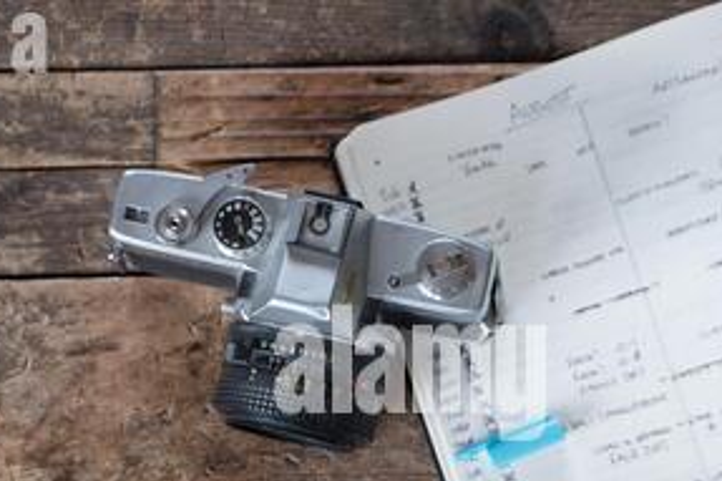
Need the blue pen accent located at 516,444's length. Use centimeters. 4.2 centimeters
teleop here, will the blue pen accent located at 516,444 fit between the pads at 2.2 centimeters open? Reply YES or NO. YES
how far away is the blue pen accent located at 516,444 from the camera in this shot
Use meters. 0.754 meters
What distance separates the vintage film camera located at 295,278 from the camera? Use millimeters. 682 millimeters
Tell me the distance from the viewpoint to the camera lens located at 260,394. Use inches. 28.1 inches
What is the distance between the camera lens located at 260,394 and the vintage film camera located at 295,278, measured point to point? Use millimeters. 53 millimeters
